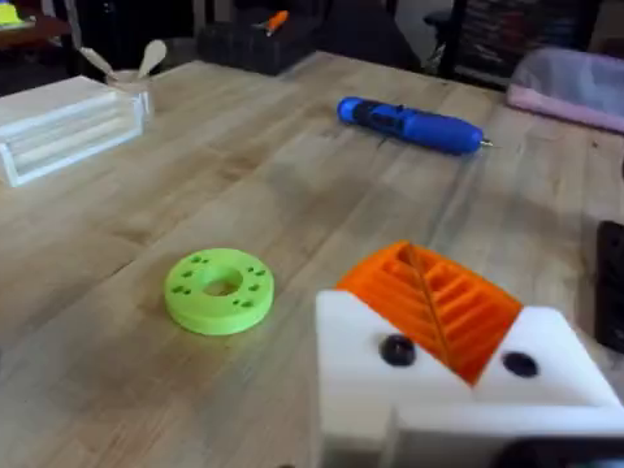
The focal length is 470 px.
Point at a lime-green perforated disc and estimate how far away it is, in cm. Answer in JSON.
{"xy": [219, 281], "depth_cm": 41.4}
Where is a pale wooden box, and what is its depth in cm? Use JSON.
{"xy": [33, 130], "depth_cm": 54.8}
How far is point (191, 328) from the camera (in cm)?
36.9
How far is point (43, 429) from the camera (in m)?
0.301
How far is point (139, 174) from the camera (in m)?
0.563
